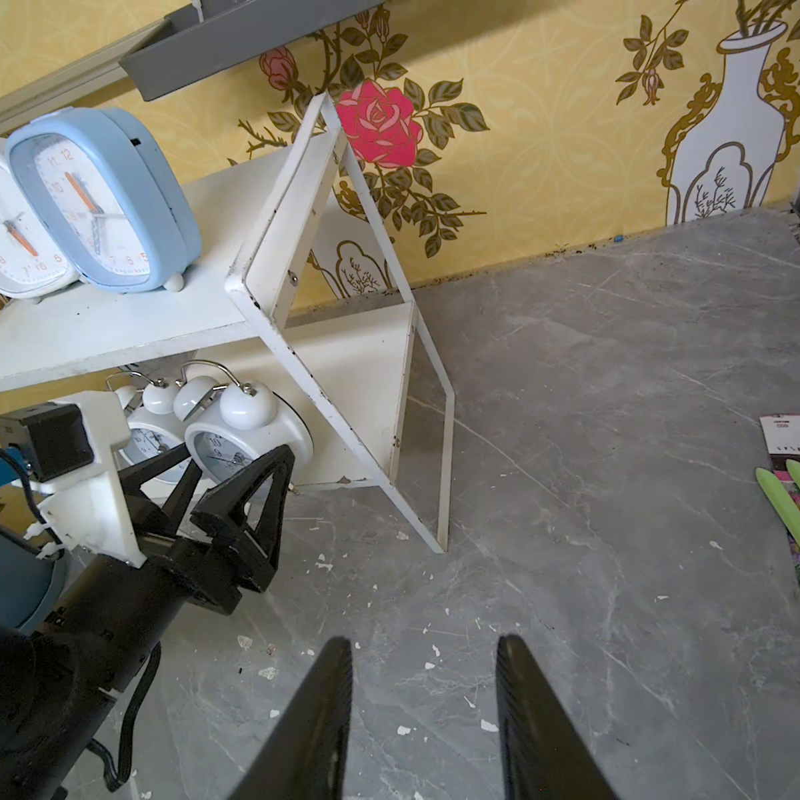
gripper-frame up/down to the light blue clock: up 8 cm
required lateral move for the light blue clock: left
